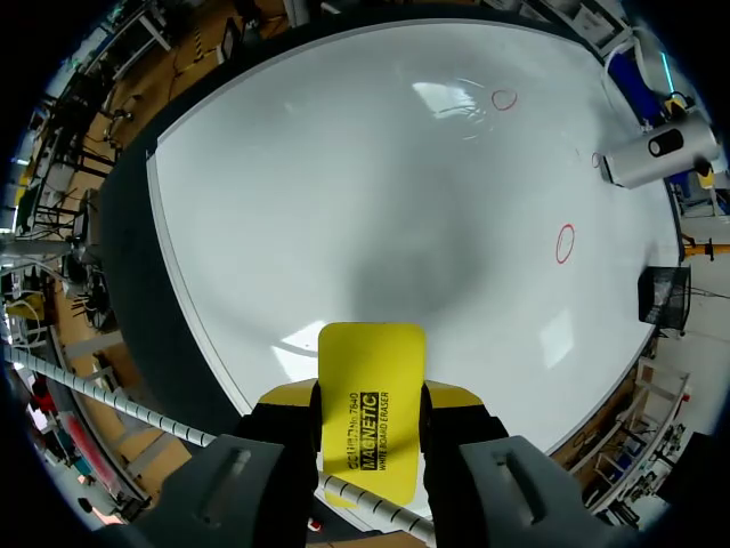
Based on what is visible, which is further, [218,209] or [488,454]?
[218,209]

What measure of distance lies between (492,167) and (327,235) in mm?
151

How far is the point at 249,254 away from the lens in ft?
0.564

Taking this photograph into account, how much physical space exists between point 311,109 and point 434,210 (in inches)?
5.46

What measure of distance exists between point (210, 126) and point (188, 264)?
14.1 centimetres

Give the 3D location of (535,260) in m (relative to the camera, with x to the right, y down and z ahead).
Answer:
(0.146, -0.017, 0.178)

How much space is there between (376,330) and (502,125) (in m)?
0.222

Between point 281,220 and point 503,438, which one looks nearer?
point 503,438

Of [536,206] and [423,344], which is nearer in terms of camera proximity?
[423,344]

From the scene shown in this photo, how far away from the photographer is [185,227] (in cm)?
16.9

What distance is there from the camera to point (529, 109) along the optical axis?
0.170 meters

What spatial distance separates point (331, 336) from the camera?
0.097 metres

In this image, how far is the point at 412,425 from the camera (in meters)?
0.090

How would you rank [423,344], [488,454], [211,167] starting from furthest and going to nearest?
[211,167], [423,344], [488,454]

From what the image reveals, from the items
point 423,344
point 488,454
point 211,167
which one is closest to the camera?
point 488,454

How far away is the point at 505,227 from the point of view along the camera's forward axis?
0.176 meters

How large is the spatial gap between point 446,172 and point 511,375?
0.187 metres

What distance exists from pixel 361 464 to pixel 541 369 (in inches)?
7.82

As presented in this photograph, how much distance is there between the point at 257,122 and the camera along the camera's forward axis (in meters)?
0.166

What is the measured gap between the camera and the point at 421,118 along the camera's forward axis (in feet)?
0.556

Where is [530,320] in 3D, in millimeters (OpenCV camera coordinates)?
(144, 37, 180)

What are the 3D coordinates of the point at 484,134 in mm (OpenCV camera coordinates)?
(102, -131, 171)

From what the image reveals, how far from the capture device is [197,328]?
17.3 cm
